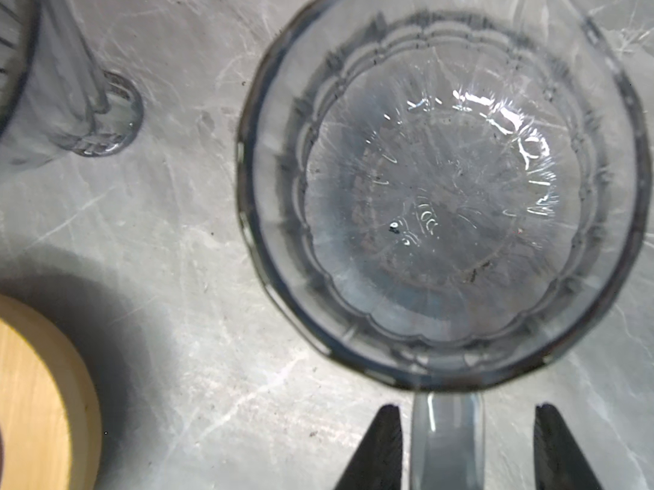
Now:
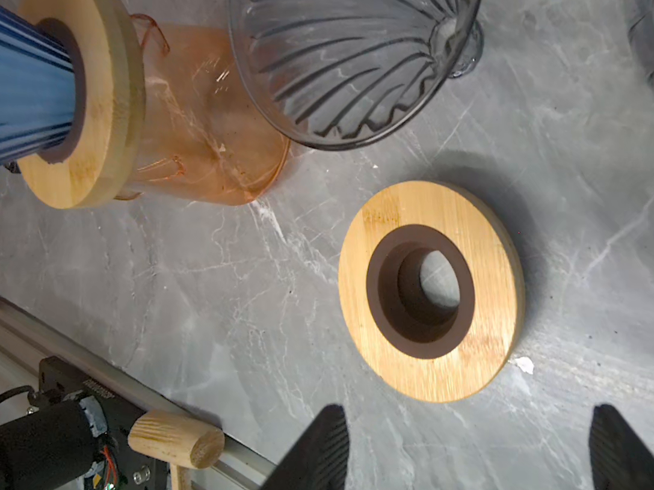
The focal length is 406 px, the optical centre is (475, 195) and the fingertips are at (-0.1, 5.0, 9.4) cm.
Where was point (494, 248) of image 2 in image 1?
[50, 414]
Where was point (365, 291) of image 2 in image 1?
out of view
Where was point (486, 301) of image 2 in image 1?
out of view
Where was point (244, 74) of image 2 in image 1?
out of view
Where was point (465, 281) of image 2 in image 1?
out of view
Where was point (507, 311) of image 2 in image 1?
out of view
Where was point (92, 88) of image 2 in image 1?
out of view
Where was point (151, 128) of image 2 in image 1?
out of view
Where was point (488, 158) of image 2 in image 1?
[108, 270]
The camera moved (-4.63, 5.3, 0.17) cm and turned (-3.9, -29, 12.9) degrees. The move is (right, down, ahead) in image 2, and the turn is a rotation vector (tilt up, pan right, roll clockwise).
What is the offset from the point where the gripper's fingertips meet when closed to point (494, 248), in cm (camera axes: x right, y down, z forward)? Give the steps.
Same point in image 1: (50, 414)
Lens distortion: small
Without the rotation = (50, 414) rotated by (3.9, 29, -12.9) degrees = (389, 374)
Parallax in y = 374 - 248 = 126 px
Pixels from centre = 374 - 195 = 179 px
Depth = (focal length * move down - pixels from centre * move ahead) / parallax = (406 * 5.3 - 179 * 0.17) / 126 = (2151.8 - 30.43) / 126 = 2121.37 / 126 = 16.8 cm
Right of the camera = (x - centre x) * depth / focal length = (494 - 475) * 16.8 / 406 = 0.8 cm
Down from the camera = (y - centre y) * depth / focal length = (248 - 195) * 16.8 / 406 = 2.2 cm
Offset = (right, down, depth) - fingertips = (0.8, 2.2, 16.8) - (-0.1, 5.0, 9.4) = (0.9, -2.8, 7.4) cm
Between the fingers? no
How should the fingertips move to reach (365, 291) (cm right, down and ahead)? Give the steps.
Same point in image 1: out of view, so can't triangulate
Estimated depth: about 20.6 cm
Right of the camera: about -5.6 cm
Down from the camera: about 4.6 cm
Offset = (right, down, depth) - fingertips = (-5.6, 4.6, 20.6) - (-0.1, 5.0, 9.4) = (-5.5, -0.4, 11.2) cm
Between the fingers? no
